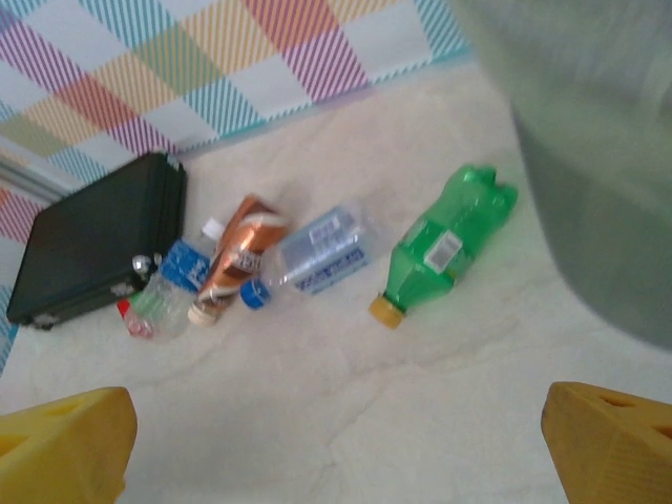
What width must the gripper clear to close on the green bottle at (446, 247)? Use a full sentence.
The estimated width of the green bottle at (446, 247) is 5.7 cm.

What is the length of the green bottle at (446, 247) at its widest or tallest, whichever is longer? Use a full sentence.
The length of the green bottle at (446, 247) is about 15.5 cm.

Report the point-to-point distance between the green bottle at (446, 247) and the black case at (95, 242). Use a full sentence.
The straight-line distance between the green bottle at (446, 247) and the black case at (95, 242) is 48.3 cm.

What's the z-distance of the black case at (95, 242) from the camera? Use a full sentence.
As far as I can tell, the black case at (95, 242) is 57.0 cm from the camera.

